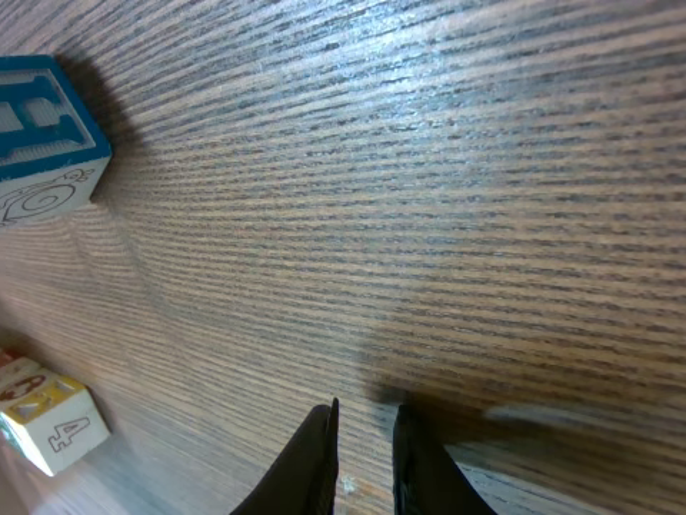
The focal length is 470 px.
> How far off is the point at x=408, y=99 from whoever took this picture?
Around 2.6 in
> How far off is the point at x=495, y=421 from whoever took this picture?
Around 3.2 in
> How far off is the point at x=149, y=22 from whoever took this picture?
Around 3.7 in
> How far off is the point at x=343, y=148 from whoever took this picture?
Around 3.0 in
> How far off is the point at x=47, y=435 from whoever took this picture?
Around 8.3 in
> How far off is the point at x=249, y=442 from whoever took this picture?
Around 5.7 in
